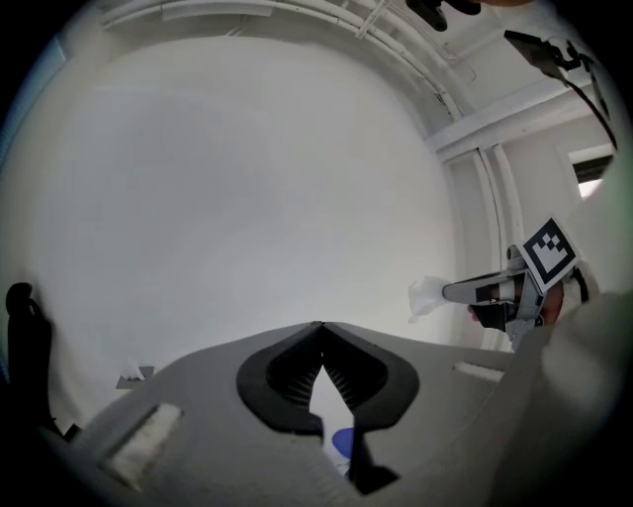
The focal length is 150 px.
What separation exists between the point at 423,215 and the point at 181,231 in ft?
3.487

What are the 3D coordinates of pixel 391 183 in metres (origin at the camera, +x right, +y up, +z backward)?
(0.352, 0.322, -0.633)

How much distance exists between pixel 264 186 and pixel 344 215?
0.283 metres

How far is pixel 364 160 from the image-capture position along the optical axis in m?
0.579

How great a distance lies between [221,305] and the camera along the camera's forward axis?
0.352m

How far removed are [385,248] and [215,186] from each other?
63.8 centimetres

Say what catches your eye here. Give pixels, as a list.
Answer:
- wipe (425, 296)

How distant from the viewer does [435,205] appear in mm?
808

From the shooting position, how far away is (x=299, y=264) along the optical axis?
0.443m

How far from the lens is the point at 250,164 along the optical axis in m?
0.401

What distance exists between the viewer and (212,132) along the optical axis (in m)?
0.351

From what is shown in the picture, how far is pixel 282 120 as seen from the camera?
1.463ft

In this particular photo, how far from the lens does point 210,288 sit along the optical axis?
344 mm

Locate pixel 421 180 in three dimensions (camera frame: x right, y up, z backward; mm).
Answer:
(647, 437, -762)

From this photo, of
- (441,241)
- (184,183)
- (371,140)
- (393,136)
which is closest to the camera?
(184,183)

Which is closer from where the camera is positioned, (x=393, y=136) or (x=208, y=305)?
(x=208, y=305)

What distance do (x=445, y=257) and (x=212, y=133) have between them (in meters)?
1.359
